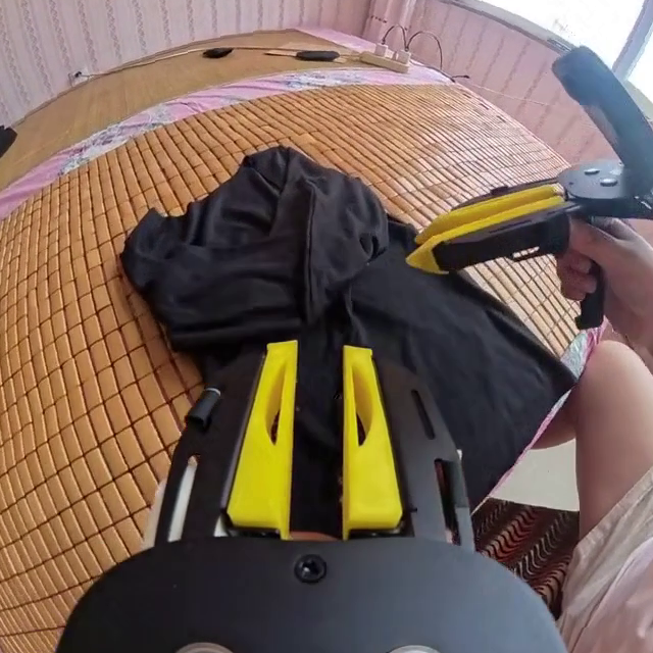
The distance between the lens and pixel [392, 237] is 39.6 centimetres.
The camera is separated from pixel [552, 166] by 67.6 centimetres.
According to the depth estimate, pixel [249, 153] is 48.0 centimetres from the camera.
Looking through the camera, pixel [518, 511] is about 43.6 centimetres away.
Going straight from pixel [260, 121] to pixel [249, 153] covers 14.5 centimetres.
